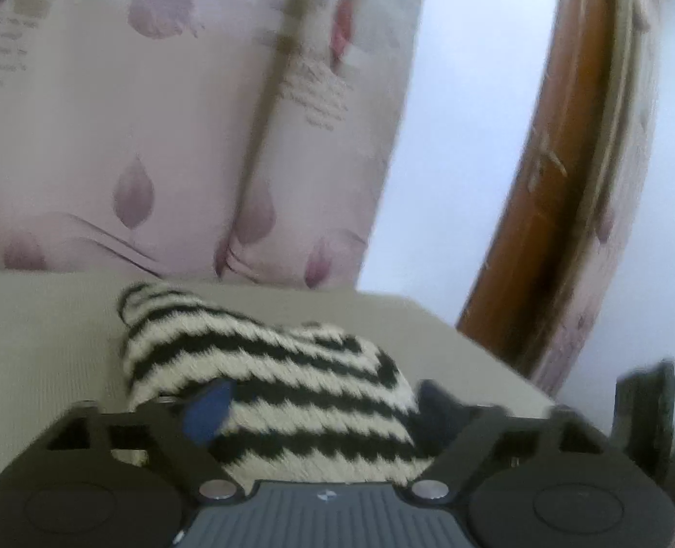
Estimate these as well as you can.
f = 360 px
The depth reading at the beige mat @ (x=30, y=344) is twenty-one centimetres.
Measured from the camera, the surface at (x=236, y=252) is forty-seven centimetres away.
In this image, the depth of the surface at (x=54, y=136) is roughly twenty-eight centimetres.
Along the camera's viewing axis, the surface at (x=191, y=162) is forty centimetres out.
